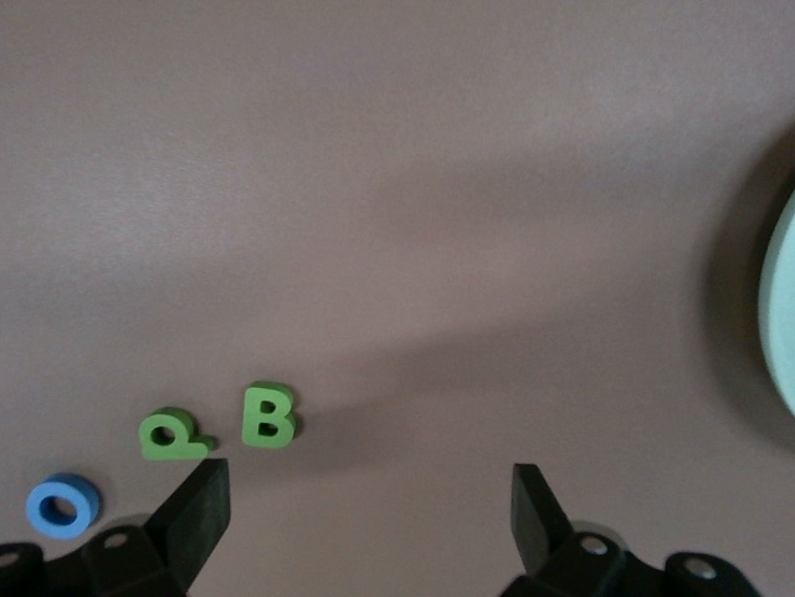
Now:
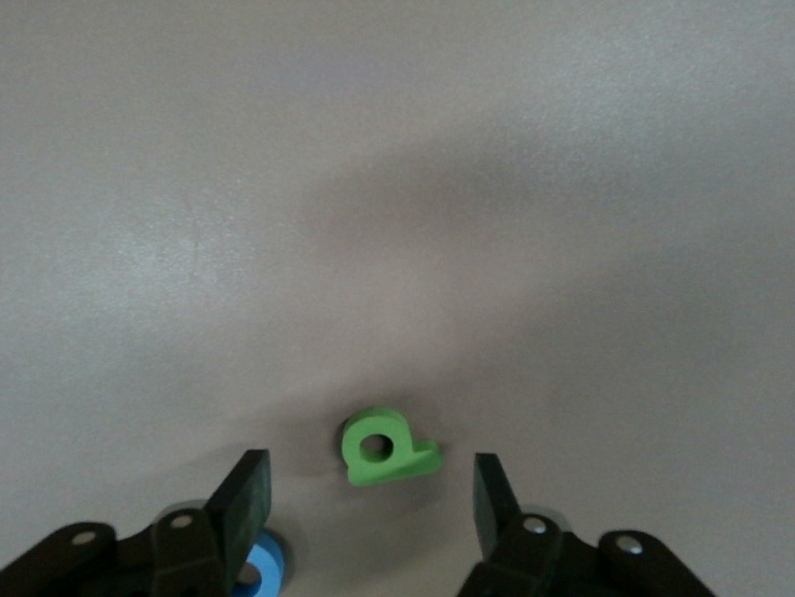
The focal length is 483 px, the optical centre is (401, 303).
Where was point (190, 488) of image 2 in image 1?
[37, 443]
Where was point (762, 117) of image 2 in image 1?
[461, 251]
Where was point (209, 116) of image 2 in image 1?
[68, 195]
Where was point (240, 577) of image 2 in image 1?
[67, 509]
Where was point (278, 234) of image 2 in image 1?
[111, 282]
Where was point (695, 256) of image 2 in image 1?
[407, 340]
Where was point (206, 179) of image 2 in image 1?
[63, 238]
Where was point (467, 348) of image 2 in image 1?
[239, 378]
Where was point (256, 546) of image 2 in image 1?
[76, 490]
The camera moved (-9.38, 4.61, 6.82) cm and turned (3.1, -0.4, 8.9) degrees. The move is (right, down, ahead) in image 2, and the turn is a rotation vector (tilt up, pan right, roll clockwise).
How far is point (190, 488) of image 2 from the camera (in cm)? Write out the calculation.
In image 1: (37, 443)
Lens distortion: small
With the camera's turn undone = (37, 443) rotated by (-3.1, 0.4, -8.9) degrees = (63, 527)
Disparity in x = 63 - 190 = -127 px
Pixels from centre = 63 - 401 = -338 px
Depth = (focal length · move right - pixels from centre · move ahead) / disparity = (483 · (-9.38) - (-338) · 6.82) / (-127) = (-4530.54 - (-2305.16)) / (-127) = -2225.38 / (-127) = 17.5 cm
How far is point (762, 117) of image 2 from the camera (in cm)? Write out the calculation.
In image 1: (461, 251)
Lens distortion: small
With the camera's turn undone = (461, 251) rotated by (-3.1, 0.4, -8.9) degrees = (457, 268)
Disparity in x = 457 - 762 = -305 px
Pixels from centre = 457 - 401 = 56 px
Depth = (focal length · move right - pixels from centre · move ahead) / disparity = (483 · (-9.38) - 56 · 6.82) / (-305) = (-4530.54 - 381.92) / (-305) = -4912.46 / (-305) = 16.1 cm
